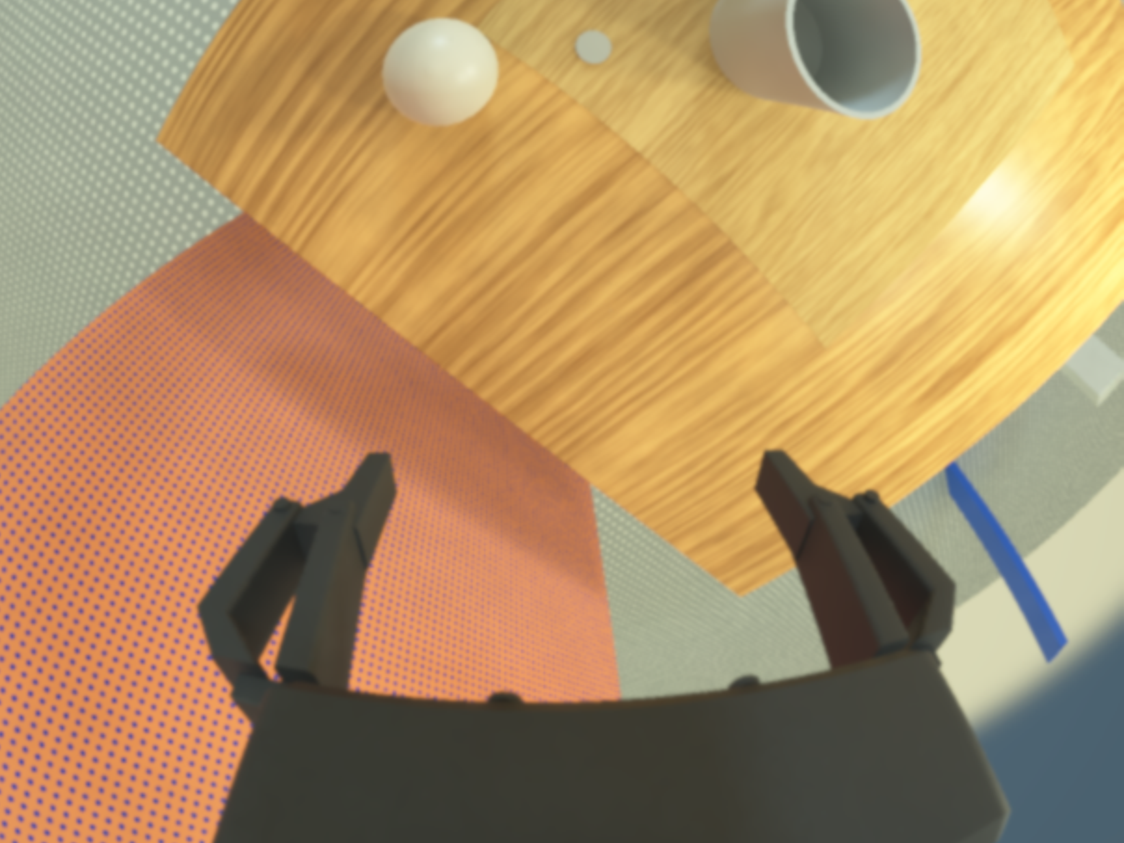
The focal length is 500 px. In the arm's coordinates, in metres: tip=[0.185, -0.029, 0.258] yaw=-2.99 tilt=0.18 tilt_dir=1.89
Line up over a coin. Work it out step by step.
Coin: pixel (592, 47)
Spot straight below the gripper: (545, 244)
Offset right in the image ~ 0.025 m
Offset up in the image ~ 0.120 m
Image right, in the arm's axes = (cos(yaw), sin(yaw)) = (cos(-2.99), sin(-2.99)) = (-0.989, -0.151)
Image up, in the arm's axes = (-sin(yaw), cos(yaw)) = (0.151, -0.989)
Move = offset right * image right + offset up * image up = 0.025 * (-0.989, -0.151) + 0.120 * (0.151, -0.989) = (-0.007, -0.122) m
New position = tip + move = (0.185, -0.029) + (-0.007, -0.122) = (0.178, -0.151) m
Distance to move = sqrt((-0.007)**2 + (-0.122)**2) = 0.122 m
Lined up already (within 0.02 m)? 0.122 >= 0.02, so no
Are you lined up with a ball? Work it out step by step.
Ball: pixel (440, 71)
Spot straight below the gripper: (545, 244)
Offset right in the image ~ -0.049 m
Offset up in the image ~ 0.105 m
Image right, in the arm's axes = (cos(yaw), sin(yaw)) = (cos(-2.99), sin(-2.99)) = (-0.989, -0.151)
Image up, in the arm's axes = (-sin(yaw), cos(yaw)) = (0.151, -0.989)
Move = offset right * image right + offset up * image up = -0.049 * (-0.989, -0.151) + 0.105 * (0.151, -0.989) = (0.064, -0.096) m
New position = tip + move = (0.185, -0.029) + (0.064, -0.096) = (0.249, -0.125) m
Distance to move = sqrt(0.064**2 + (-0.096)**2) = 0.115 m
Lined up (within 0.02 m)? 0.115 >= 0.02, so no
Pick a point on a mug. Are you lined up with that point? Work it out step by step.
Mug: pixel (832, 40)
Spot straight below the gripper: (545, 244)
Offset right in the image ~ 0.163 m
Offset up in the image ~ 0.146 m
Image right, in the arm's axes = (cos(yaw), sin(yaw)) = (cos(-2.99), sin(-2.99)) = (-0.989, -0.151)
Image up, in the arm's axes = (-sin(yaw), cos(yaw)) = (0.151, -0.989)
Move = offset right * image right + offset up * image up = 0.163 * (-0.989, -0.151) + 0.146 * (0.151, -0.989) = (-0.139, -0.169) m
New position = tip + move = (0.185, -0.029) + (-0.139, -0.169) = (0.046, -0.198) m
Distance to move = sqrt((-0.139)**2 + (-0.169)**2) = 0.219 m
Lined up (within 0.02 m)? 0.219 >= 0.02, so no
